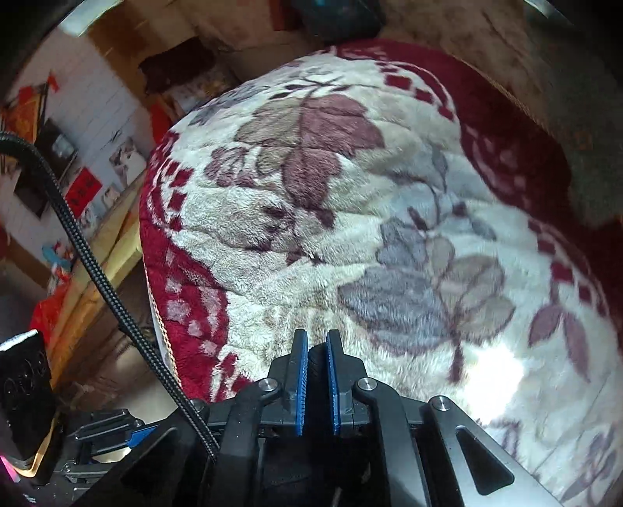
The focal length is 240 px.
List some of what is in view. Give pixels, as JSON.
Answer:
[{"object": "black cable", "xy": [97, 281]}]

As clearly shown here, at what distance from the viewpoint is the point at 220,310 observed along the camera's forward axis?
0.707 feet

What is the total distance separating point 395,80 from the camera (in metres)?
0.195

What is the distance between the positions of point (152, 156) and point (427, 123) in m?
0.405

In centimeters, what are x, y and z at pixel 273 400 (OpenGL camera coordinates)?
(-1.3, -4.2, -7.3)

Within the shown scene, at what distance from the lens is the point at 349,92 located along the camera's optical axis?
0.201m

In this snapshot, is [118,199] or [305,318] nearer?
[305,318]

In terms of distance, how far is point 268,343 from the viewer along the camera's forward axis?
18.2 centimetres

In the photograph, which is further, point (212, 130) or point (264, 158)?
point (212, 130)

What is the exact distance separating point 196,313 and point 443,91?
1.210 feet

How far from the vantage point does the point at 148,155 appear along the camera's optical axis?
1.174m

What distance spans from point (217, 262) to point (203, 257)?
0.050 ft

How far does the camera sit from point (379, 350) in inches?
5.72

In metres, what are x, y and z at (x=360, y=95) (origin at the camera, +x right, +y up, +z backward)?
(0.050, 0.193, -0.198)

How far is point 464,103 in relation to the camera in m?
0.184

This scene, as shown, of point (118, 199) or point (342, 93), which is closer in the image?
point (342, 93)

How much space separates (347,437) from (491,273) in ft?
0.530

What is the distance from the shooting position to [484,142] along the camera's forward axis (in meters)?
0.188
